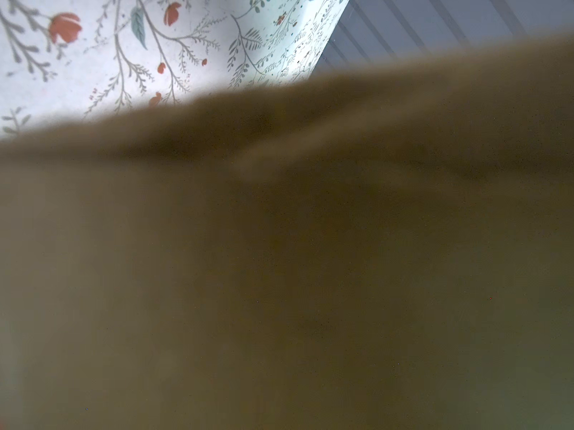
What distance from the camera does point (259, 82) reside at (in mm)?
327

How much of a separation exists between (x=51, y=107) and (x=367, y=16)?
1.721 ft

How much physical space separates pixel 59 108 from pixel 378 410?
166 millimetres

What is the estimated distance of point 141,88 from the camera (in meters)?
0.141

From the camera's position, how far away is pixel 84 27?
90mm

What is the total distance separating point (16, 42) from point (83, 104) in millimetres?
41

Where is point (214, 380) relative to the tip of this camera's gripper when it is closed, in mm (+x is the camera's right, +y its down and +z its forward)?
(-16, -5, -23)

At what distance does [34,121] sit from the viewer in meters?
0.100

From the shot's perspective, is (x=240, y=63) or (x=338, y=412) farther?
(x=240, y=63)

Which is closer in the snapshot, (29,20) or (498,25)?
(29,20)

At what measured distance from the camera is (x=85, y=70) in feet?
0.336

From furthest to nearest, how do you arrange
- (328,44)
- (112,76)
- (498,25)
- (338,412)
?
(328,44) → (498,25) → (112,76) → (338,412)

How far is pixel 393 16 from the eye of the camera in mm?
419

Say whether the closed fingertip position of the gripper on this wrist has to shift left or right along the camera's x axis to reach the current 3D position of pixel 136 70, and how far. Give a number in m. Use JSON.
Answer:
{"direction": "left", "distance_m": 0.077}

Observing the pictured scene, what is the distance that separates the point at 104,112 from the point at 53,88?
0.113 feet

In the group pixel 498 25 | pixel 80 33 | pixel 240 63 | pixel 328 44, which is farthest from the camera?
pixel 328 44

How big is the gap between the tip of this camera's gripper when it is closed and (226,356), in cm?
2.1

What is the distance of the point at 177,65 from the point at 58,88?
73 millimetres

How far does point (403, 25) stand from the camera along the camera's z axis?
16.45 inches

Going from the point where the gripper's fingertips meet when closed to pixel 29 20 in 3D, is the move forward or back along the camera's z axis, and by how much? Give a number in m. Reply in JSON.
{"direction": "back", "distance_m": 0.020}

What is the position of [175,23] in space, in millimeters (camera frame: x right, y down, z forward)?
(-60, -96, 127)

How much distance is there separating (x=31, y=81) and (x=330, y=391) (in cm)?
14.9

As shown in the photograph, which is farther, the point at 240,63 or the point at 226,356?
the point at 240,63

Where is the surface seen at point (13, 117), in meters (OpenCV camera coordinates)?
(-0.110, -0.037, 0.092)

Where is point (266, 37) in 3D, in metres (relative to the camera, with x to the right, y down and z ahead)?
(-0.021, -0.164, 0.238)

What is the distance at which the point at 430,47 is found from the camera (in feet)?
1.354

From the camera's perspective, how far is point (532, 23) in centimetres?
30.6
